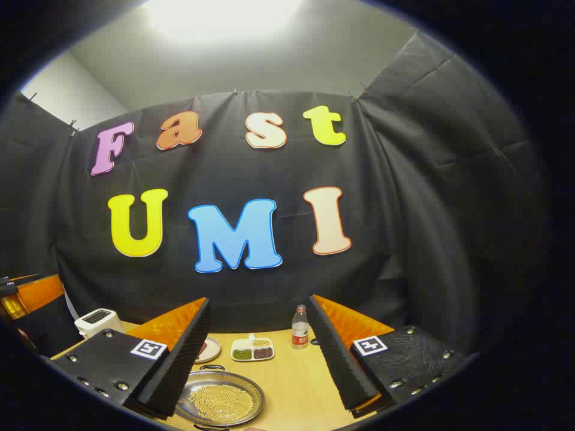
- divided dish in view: Yes
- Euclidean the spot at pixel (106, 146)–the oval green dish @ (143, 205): No oval green dish in view
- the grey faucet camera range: Grey faucet not found
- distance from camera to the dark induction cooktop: Not found
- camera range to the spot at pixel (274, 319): 701 millimeters
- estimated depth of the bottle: 556 millimeters
